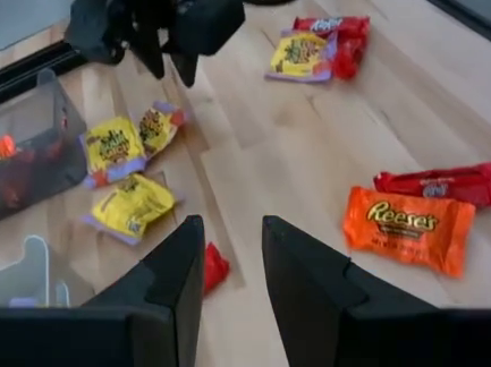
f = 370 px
<question>First claim: the yellow packet at (110, 141) is closer to the camera than the red packet at (467, 184). Second claim: the red packet at (467, 184) is closer to the camera than the yellow packet at (110, 141). Which should be accepted, the second claim or the first claim?</question>
<answer>The second claim</answer>
<question>Suppose this photo were printed on window glass so it reads correctly from indoors. Seen from outdoors, is the yellow packet at (110, 141) to the right or left of the orange candy packet at (413, 229)?</question>
<answer>Right</answer>
<question>Moving sideways, through which edge could the red packet at (467, 184) leave the frame only after the longer trip: right or left?</question>
<answer>Left</answer>
<question>Which thirds line would the orange candy packet at (413, 229) have to cross the centre of the frame to reach: right or left?</question>
<answer>Left</answer>
<question>When pixel columns are numbered from the right, which object has the smaller column index, the red packet at (467, 184) or the yellow packet at (110, 141)?</question>
<answer>The red packet</answer>
